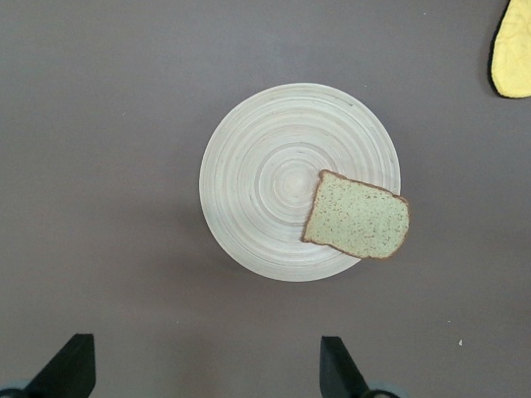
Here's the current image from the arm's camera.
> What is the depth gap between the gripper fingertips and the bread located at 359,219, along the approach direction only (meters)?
0.397
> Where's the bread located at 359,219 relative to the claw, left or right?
right
